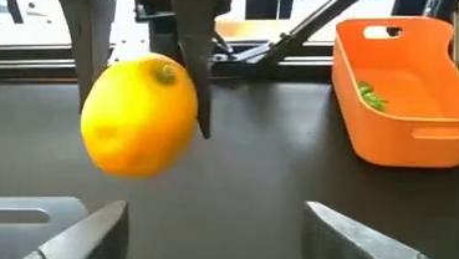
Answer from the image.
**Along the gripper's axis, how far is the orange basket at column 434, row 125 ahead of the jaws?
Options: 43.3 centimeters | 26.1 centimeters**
26.1 centimeters

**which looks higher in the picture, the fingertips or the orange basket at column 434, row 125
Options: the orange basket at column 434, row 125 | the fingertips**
the orange basket at column 434, row 125

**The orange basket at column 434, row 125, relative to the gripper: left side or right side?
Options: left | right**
right

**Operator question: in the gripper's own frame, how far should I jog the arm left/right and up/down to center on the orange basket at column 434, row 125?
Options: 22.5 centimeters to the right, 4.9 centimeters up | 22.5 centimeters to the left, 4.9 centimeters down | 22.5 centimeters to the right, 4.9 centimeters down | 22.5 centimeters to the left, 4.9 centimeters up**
22.5 centimeters to the right, 4.9 centimeters down

